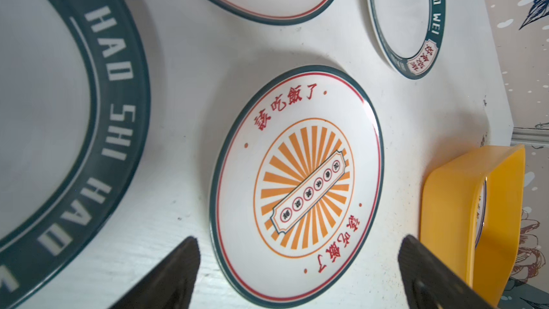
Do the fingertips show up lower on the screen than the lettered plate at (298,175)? yes
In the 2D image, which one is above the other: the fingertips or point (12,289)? the fingertips
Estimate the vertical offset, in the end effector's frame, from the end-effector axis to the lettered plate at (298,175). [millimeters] down: 32
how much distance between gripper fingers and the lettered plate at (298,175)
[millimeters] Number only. 88
